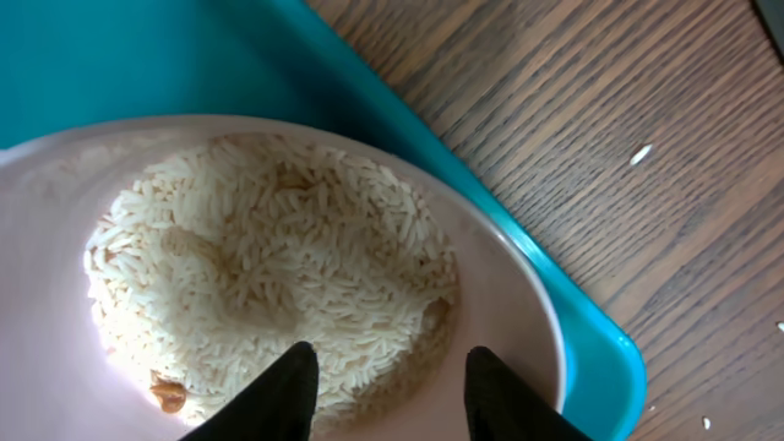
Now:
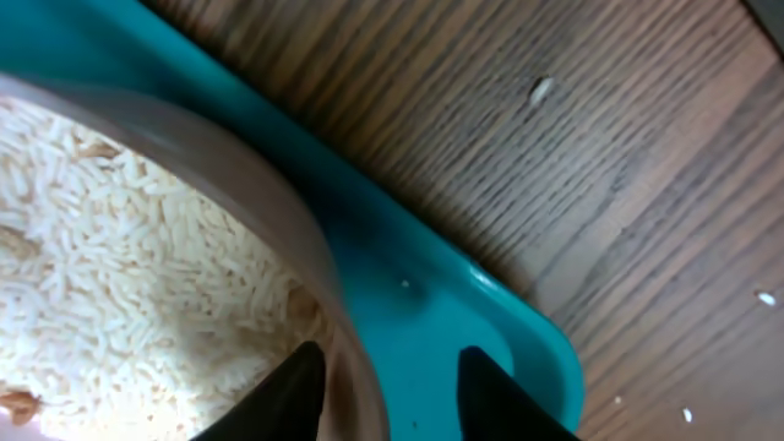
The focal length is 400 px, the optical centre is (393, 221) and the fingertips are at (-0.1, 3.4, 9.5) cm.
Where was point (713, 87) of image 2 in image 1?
[769, 160]
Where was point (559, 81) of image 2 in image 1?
[655, 148]
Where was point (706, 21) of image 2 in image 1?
[772, 111]
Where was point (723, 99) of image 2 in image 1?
[775, 170]
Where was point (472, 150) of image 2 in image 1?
[577, 196]
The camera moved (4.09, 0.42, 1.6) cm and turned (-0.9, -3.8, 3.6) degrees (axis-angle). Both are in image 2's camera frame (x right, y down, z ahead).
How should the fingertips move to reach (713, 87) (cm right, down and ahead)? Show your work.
Match in image 1: (769, 160)
Lens distortion: small
Corrected for the turn = (769, 160) rotated by (0.9, 3.8, -3.6) degrees = (818, 123)
Disparity in x = 818 - 713 = 105 px
Pixels from centre = 818 - 393 = 425 px
Depth = (focal length * move right - pixels from centre * move ahead) / disparity = (400 * 4.09 - 425 * 1.6) / 105 = (1636 - 680) / 105 = 956 / 105 = 9.1 cm
Right of the camera = (x - centre x) * depth / focal length = (713 - 393) * 9.1 / 400 = 7.3 cm
Down from the camera = (y - centre y) * depth / focal length = (87 - 221) * 9.1 / 400 = -3.0 cm
From the fingertips = (right, down, depth) - fingertips = (7.3, -3.0, 9.1) - (-0.1, 3.4, 9.5) = (7.4, -6.4, -0.4) cm
Between the fingers? no
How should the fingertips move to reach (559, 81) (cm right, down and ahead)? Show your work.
Match in image 1: (655, 148)
Lens distortion: small
Corrected for the turn = (655, 148) rotated by (0.9, 3.8, -3.6) degrees = (690, 120)
Disparity in x = 690 - 559 = 131 px
Pixels from centre = 690 - 393 = 297 px
Depth = (focal length * move right - pixels from centre * move ahead) / disparity = (400 * 4.09 - 297 * 1.6) / 131 = (1636 - 475.2) / 131 = 1160.8 / 131 = 8.9 cm
Right of the camera = (x - centre x) * depth / focal length = (559 - 393) * 8.9 / 400 = 3.7 cm
Down from the camera = (y - centre y) * depth / focal length = (81 - 221) * 8.9 / 400 = -3.1 cm
From the fingertips = (right, down, depth) - fingertips = (3.7, -3.1, 8.9) - (-0.1, 3.4, 9.5) = (3.8, -6.5, -0.6) cm
Between the fingers? no
